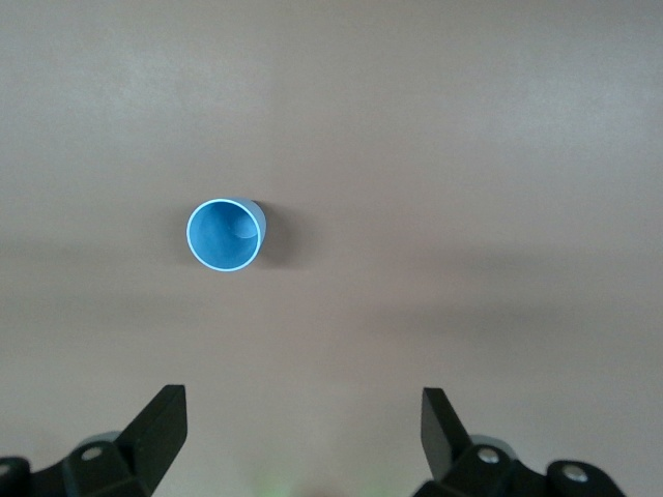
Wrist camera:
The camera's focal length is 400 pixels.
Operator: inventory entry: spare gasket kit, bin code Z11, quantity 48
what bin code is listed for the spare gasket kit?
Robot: the bin code listed is Z11.
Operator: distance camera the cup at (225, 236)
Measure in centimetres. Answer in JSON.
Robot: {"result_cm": 51.4}
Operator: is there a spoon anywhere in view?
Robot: no, there's no spoon
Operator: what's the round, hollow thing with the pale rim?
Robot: a blue cup
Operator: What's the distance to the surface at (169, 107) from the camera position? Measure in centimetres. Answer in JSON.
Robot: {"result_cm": 49.3}
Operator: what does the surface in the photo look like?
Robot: it's a plain, smooth, light greyish-beige surface.
